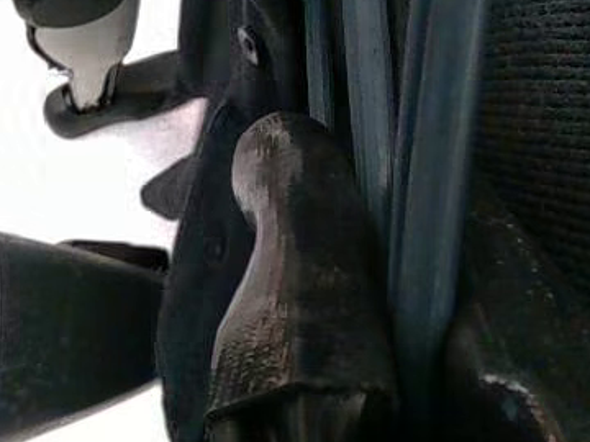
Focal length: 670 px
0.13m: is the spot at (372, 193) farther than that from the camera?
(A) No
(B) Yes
(A) No

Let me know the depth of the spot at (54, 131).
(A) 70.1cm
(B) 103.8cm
(A) 70.1cm

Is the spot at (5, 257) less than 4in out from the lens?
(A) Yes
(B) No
(B) No

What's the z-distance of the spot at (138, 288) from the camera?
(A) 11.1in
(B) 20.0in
(A) 11.1in

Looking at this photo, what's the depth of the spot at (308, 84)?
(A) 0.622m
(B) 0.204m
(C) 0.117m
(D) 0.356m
(C) 0.117m

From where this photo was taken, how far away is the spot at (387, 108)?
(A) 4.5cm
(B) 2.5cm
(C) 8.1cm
(C) 8.1cm

